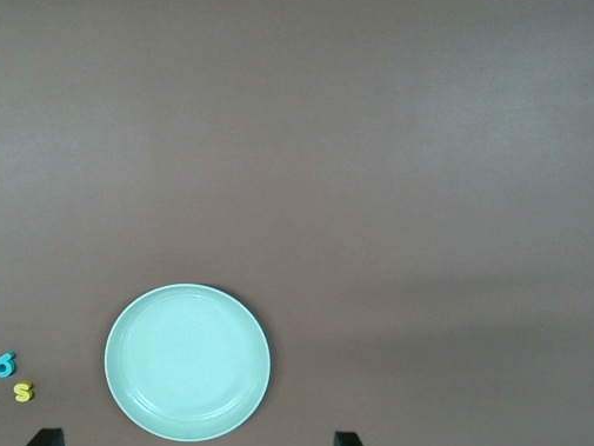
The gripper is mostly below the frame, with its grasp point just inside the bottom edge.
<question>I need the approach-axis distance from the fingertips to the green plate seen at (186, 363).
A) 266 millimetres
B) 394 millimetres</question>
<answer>B</answer>
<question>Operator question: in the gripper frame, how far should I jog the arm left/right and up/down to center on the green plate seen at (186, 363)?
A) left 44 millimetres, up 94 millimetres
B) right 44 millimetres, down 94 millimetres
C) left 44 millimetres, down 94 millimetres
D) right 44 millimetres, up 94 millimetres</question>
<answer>C</answer>
